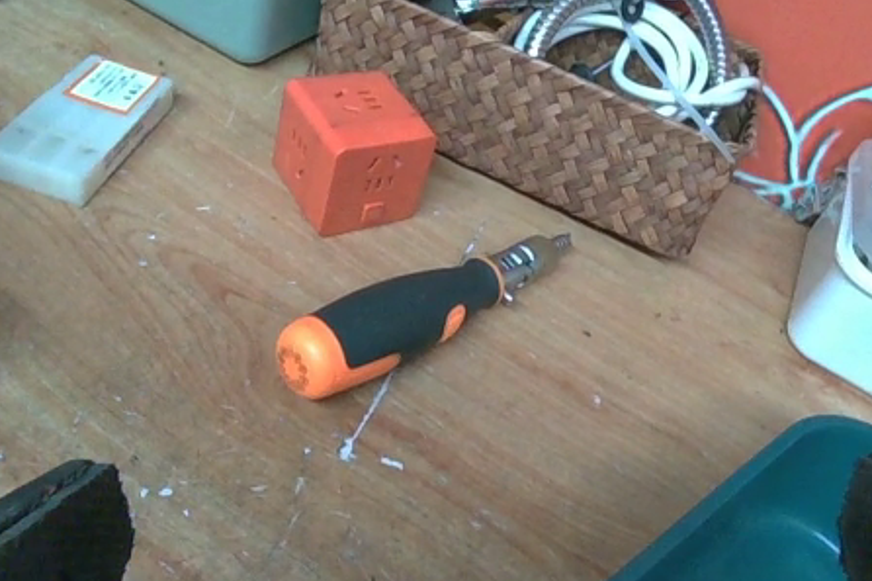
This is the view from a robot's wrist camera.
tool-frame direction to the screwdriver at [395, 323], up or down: Down.
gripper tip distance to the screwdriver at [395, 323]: 229 millimeters.
